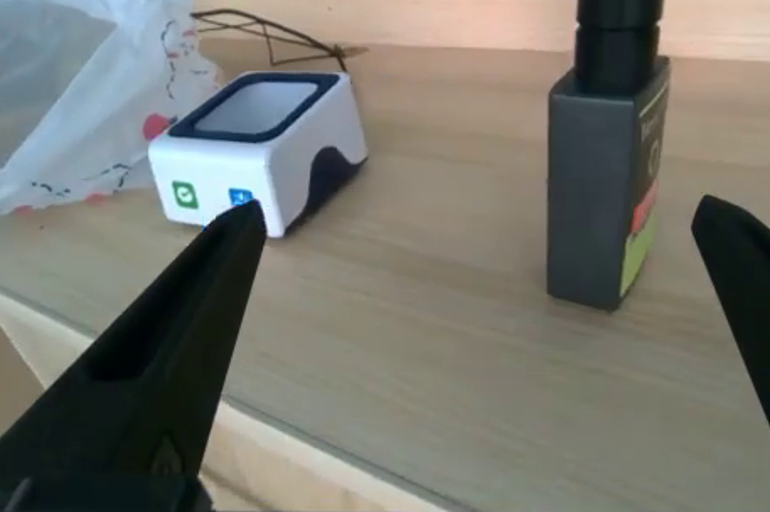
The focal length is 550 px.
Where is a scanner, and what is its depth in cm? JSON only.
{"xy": [256, 147], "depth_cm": 29.6}
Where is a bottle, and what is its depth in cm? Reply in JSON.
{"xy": [609, 149], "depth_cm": 20.1}
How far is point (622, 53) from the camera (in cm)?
19.0
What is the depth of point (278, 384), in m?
0.23
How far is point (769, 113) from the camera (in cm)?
38.1
